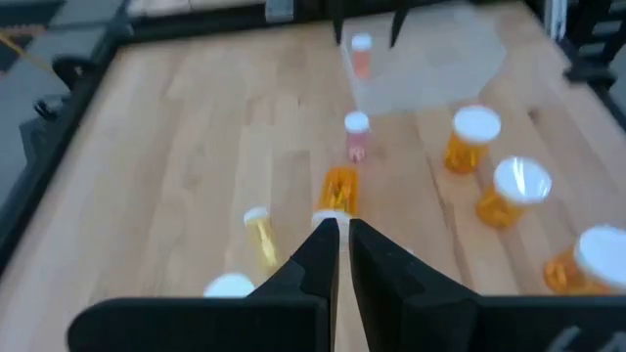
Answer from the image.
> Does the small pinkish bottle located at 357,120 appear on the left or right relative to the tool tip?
Right.
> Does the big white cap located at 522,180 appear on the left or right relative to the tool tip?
Right.
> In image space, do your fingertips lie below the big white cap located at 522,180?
Yes.
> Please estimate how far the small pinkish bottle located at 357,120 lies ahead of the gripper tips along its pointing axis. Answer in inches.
9.6 inches.
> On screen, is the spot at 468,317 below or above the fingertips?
Below.
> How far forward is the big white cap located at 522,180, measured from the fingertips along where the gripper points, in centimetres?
16.3 centimetres.
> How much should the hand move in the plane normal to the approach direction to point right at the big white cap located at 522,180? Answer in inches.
6.7 inches right / 1.6 inches down.
